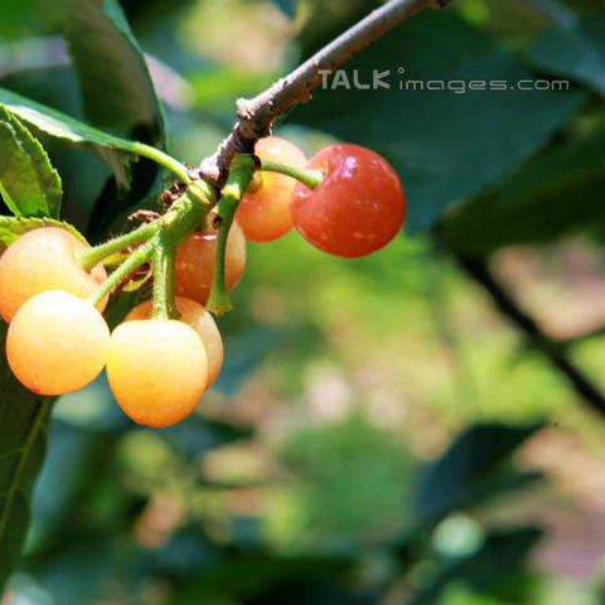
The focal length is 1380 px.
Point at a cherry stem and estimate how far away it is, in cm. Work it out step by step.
Pixel: (224, 227)
Edge pixels: (213, 311), (241, 155)
Apparent size = √((241 − 213)² + (311 − 155)²) = 158 px
Actual size ≈ 2.7 cm
Depth = focal length × actual size ÷ apparent size = 1380 × 2.7 ÷ 158 = 23.6 cm
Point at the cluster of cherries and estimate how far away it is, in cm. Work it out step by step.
Pixel: (187, 340)
Edge pixels: (13, 367), (395, 174)
Apparent size = √((395 − 13)² + (367 − 174)²) = 428 px
Actual size ≈ 7.2 cm
Depth = focal length × actual size ÷ apparent size = 1380 × 7.2 ÷ 428 = 23.2 cm
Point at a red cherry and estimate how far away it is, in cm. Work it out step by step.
Pixel: (349, 202)
Edge pixels: (330, 253), (369, 150)
Apparent size = √((369 − 330)² + (253 − 150)²) = 110 px
Actual size ≈ 1.9 cm
Depth = focal length × actual size ÷ apparent size = 1380 × 1.9 ÷ 110 = 23.8 cm
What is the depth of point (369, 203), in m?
0.24
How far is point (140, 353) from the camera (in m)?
0.22
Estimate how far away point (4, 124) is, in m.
0.24
